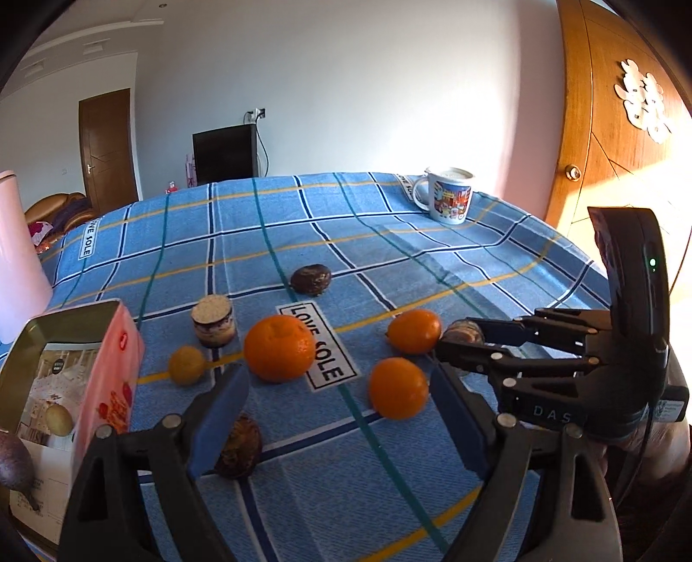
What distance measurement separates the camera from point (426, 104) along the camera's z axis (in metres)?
0.927

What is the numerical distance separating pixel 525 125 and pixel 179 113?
286.9 cm

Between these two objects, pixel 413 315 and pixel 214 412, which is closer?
pixel 214 412

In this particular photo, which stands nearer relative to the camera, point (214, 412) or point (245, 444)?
point (214, 412)

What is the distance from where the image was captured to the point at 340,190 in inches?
18.01

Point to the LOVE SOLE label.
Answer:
(319, 345)

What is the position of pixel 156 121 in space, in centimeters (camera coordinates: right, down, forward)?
(-221.1, -212.7, 210.8)

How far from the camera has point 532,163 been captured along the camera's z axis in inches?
30.32

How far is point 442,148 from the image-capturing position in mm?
1005

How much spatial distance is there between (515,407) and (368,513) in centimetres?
8.9

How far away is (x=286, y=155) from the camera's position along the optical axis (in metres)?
1.475

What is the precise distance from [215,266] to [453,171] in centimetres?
46.0

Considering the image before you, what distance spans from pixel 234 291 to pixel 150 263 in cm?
16.2

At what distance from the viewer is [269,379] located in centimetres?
15.9

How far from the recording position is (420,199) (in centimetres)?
50.0

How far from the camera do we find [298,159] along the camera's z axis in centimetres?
144.9

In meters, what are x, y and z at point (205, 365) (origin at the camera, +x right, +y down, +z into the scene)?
(-0.093, 0.049, 0.164)

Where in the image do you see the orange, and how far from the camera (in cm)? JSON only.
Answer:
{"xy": [398, 388], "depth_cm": 13.8}

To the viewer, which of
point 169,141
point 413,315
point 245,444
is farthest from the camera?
point 169,141
